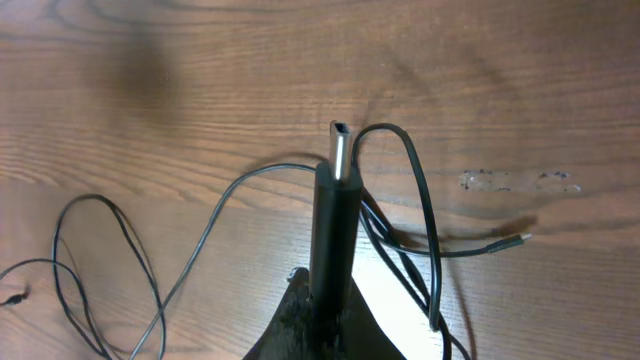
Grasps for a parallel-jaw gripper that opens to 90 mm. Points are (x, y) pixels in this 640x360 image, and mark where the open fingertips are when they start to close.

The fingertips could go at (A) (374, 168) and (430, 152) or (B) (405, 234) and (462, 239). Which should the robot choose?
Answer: B

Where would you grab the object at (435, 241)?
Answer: [[408, 267], [466, 255]]

